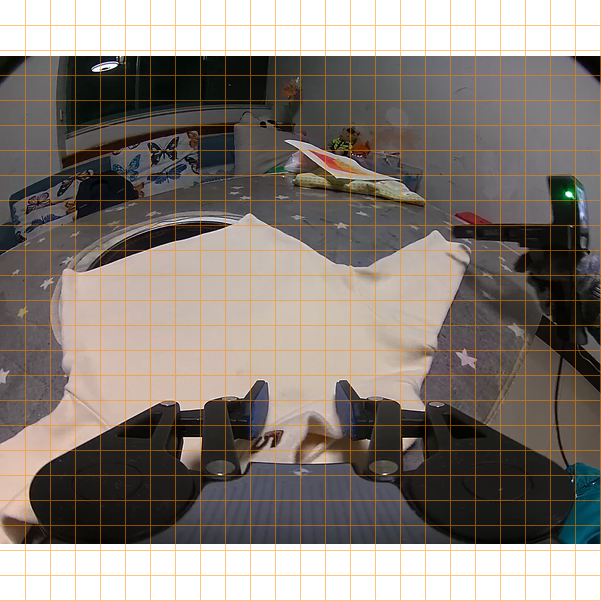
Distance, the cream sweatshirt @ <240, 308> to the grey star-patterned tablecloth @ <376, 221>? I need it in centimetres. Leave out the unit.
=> 31.5
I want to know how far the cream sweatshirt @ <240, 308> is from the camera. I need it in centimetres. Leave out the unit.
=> 23.6
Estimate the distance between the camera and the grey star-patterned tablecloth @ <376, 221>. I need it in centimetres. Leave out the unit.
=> 44.4
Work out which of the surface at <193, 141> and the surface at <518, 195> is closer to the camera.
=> surface at <518, 195>
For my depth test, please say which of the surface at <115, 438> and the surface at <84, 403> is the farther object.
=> surface at <84, 403>
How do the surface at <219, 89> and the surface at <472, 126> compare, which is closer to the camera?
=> surface at <472, 126>
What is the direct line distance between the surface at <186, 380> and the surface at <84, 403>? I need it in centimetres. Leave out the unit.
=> 7.7
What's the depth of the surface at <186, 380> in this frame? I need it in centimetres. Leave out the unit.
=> 17.0
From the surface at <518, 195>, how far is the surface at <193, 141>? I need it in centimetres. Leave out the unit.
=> 207.0
